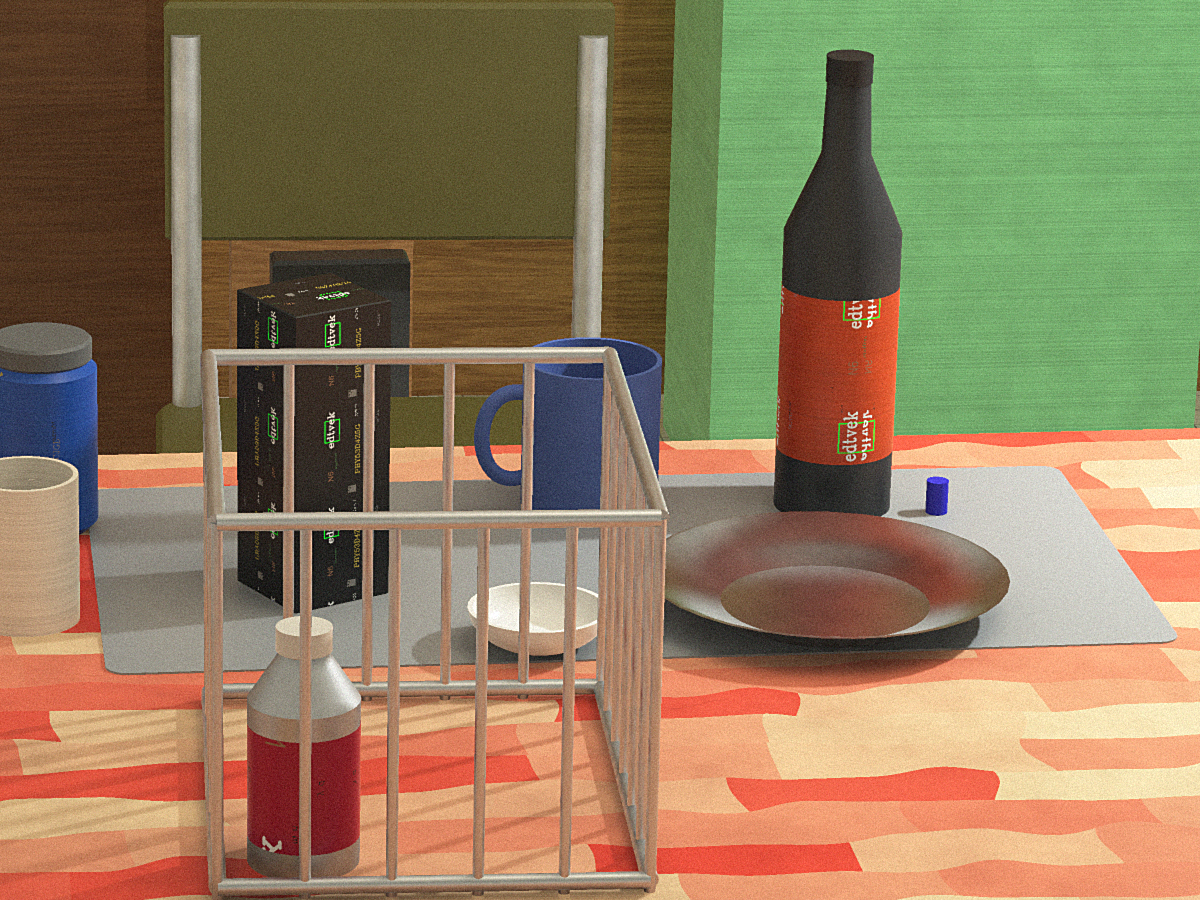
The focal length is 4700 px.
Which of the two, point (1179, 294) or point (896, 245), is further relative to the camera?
point (1179, 294)

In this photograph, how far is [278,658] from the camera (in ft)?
8.108

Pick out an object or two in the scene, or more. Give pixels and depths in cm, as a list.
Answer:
- bottle (283, 760): 246.5 cm
- box (316, 433): 282.9 cm

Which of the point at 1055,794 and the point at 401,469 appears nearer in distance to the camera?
the point at 1055,794

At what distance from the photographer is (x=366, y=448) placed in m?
2.680

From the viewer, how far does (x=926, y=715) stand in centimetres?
272.9

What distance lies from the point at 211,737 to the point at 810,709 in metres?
0.441

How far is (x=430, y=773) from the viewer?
2630 mm

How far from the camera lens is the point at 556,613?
2.845 metres

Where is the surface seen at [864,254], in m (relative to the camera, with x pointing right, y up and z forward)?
(0.168, 0.124, 2.979)

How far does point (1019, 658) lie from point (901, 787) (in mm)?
219

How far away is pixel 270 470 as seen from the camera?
2.852m

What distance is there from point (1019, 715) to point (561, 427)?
1.367ft

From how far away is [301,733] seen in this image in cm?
243.6

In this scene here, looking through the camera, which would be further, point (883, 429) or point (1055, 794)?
point (883, 429)

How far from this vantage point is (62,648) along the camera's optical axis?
279.8cm

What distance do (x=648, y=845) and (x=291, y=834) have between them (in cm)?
18.8

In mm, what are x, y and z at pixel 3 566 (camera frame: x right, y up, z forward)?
(-355, -69, 2801)
